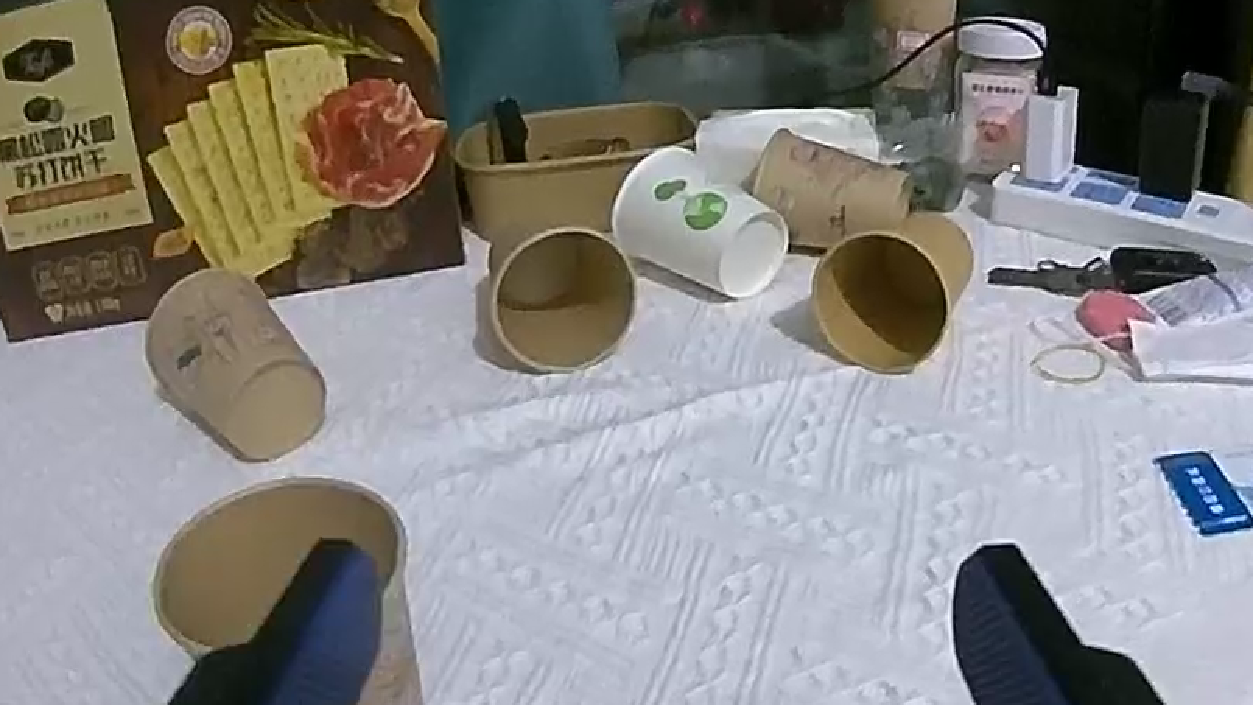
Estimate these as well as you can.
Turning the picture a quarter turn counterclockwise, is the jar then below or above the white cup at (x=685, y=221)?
above

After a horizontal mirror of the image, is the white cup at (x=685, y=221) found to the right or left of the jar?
right

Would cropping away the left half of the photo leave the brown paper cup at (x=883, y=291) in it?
yes

